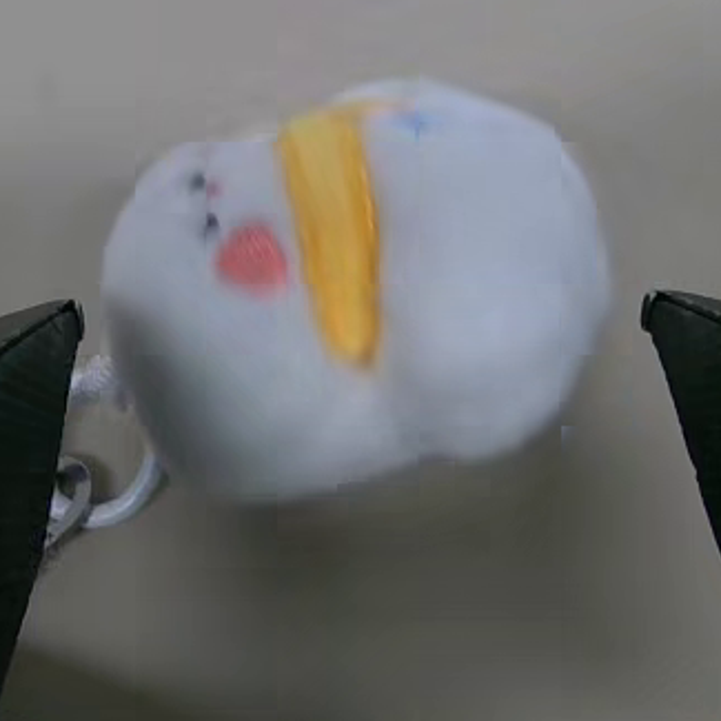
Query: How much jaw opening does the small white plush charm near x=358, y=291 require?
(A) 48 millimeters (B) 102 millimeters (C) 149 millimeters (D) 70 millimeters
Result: A
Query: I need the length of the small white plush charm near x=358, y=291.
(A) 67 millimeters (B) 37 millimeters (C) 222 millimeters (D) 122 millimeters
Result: A
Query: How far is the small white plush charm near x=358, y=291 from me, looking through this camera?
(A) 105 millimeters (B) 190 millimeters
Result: A
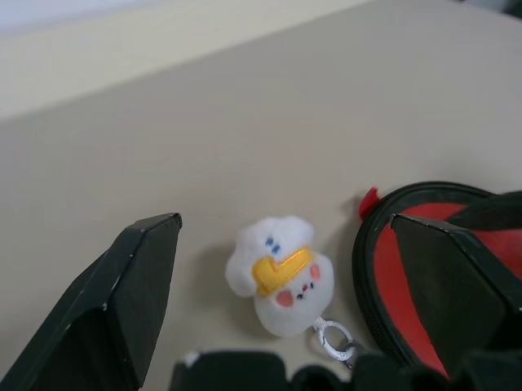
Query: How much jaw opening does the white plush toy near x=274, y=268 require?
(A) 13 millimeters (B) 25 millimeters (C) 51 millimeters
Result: C
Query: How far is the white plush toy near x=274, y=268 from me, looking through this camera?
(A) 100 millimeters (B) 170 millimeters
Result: B
